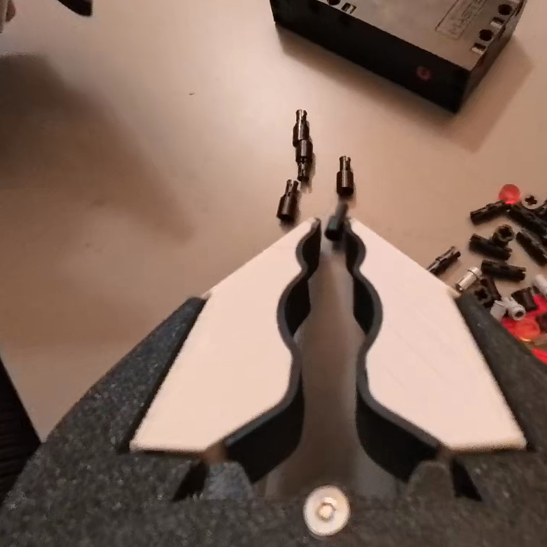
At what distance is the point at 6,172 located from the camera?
0.202m

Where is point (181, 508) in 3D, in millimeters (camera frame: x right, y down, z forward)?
(-11, 31, 56)

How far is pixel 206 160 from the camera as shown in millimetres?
183

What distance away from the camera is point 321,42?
18.7 centimetres

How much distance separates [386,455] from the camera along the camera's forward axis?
0.073 meters

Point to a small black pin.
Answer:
(335, 225)

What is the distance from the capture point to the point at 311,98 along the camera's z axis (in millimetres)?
182

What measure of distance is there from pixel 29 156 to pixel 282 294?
163 mm

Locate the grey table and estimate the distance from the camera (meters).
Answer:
[123,122], 0.198 meters

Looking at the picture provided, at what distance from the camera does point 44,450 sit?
7.1 centimetres

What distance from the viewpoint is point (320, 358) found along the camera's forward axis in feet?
0.484

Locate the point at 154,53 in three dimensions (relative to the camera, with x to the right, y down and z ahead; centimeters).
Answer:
(-5.6, -11.1, 20.8)

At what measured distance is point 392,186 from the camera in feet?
0.528
